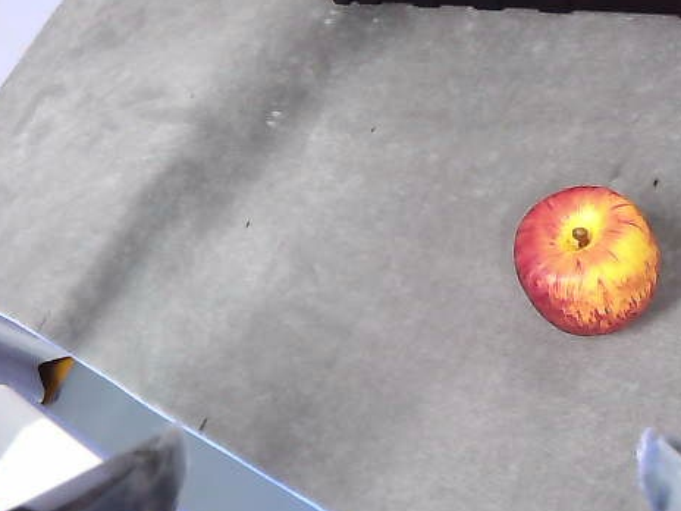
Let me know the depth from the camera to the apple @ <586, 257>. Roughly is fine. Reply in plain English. From the lens, the apple @ <586, 257> is about 32 centimetres away.
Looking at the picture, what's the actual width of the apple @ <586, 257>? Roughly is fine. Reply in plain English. The estimated width of the apple @ <586, 257> is 7 centimetres.
